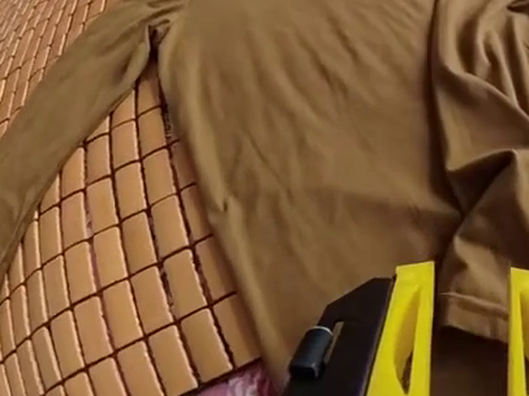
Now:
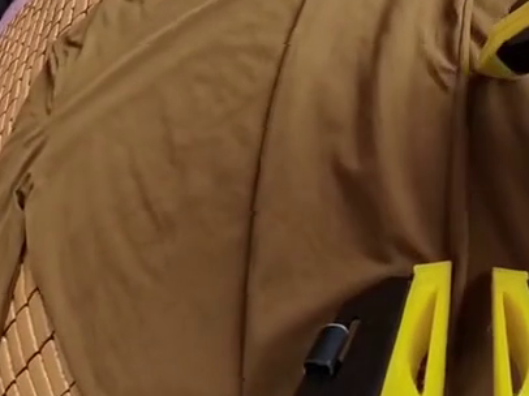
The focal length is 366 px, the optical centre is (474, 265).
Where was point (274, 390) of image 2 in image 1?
[426, 209]
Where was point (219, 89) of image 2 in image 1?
[382, 17]
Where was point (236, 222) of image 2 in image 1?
[401, 99]
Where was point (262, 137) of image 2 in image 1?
[421, 56]
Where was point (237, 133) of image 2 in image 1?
[401, 47]
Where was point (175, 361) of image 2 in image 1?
[331, 178]
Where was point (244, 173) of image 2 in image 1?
[408, 72]
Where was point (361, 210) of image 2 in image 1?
[494, 116]
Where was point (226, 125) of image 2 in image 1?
[391, 40]
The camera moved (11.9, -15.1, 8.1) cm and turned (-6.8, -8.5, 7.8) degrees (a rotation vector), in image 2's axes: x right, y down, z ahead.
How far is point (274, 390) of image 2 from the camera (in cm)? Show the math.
In image 1: (426, 209)
Lens distortion: too large to triangulate
Depth ≈ 19.9 cm
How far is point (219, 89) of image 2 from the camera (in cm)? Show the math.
In image 1: (382, 17)
Lens distortion: too large to triangulate
Depth ≈ 23.7 cm
